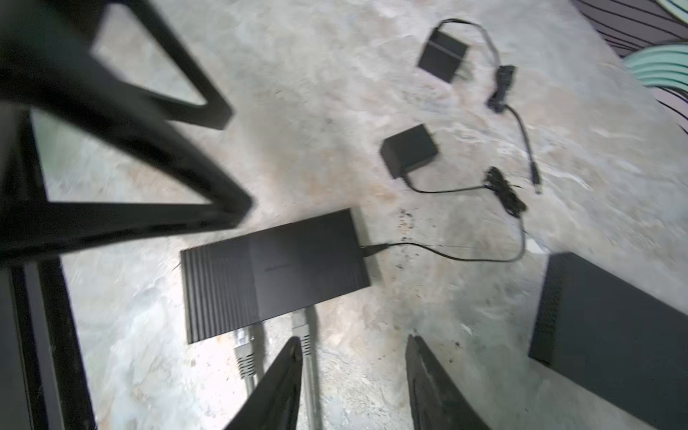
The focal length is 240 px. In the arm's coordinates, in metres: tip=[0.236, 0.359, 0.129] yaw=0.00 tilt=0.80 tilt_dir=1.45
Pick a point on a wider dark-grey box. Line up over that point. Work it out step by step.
Wider dark-grey box: at (611, 335)
Spot straight below the gripper: (333, 321)
Offset right in the picture ≈ 0.242 m
Offset up in the picture ≈ -0.012 m
Picture right, in the arm's axes = (cos(yaw), sin(yaw)) = (cos(0.00), sin(0.00)) = (1.000, 0.000)
Picture up, in the arm's axes = (-sin(yaw), cos(yaw)) = (0.000, 1.000)
Move = offset right × picture right + offset up × picture up = 0.242 × (1.000, 0.000) + (-0.012) × (0.000, 1.000) = (0.242, -0.012) m
Target = tip + move = (0.236, 0.359) + (0.242, -0.012) = (0.478, 0.347) m
Length of the move = √(0.242² + (-0.012)²) = 0.242 m
Lined up before the move (within 0.02 m)? 0.242 ≥ 0.02, so no
